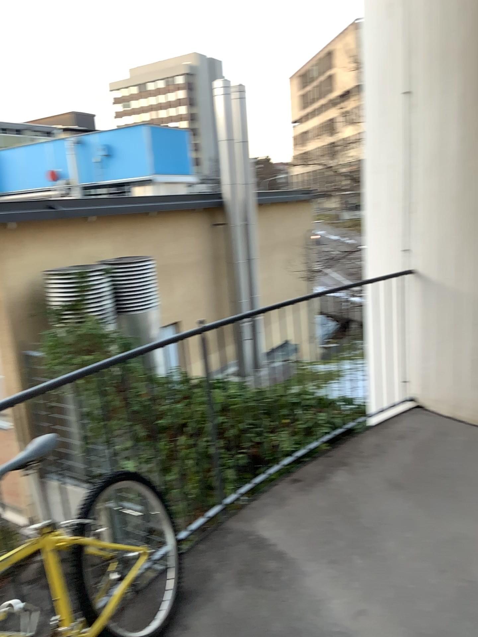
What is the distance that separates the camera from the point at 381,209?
13.1 ft

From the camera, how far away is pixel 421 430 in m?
3.51

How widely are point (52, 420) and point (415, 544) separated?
1.70 meters

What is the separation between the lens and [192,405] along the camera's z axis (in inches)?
101

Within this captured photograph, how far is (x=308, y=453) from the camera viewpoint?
10.7 ft

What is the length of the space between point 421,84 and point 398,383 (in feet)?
7.09

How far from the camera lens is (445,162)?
3.40m

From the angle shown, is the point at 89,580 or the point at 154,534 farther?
the point at 154,534

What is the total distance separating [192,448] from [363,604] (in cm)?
100

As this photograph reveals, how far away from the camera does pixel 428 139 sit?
349cm

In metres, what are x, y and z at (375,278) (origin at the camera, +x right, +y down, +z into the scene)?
(1.08, -0.26, 4.11)

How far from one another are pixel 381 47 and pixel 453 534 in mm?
3284

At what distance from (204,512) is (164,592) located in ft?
1.60

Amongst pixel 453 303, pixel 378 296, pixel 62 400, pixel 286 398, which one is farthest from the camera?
pixel 378 296

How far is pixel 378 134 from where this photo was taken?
12.9 feet

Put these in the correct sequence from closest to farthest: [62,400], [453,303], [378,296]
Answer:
[62,400]
[453,303]
[378,296]

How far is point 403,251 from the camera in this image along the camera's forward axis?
3.86 meters

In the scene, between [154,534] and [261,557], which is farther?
[261,557]

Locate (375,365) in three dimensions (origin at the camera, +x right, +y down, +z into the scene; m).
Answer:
(1.13, 0.44, 4.31)

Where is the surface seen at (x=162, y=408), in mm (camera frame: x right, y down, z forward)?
(-350, 445, 2428)

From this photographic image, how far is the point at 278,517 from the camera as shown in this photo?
268 cm

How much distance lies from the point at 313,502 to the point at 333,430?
0.71 m

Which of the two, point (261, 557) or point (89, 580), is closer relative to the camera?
point (89, 580)
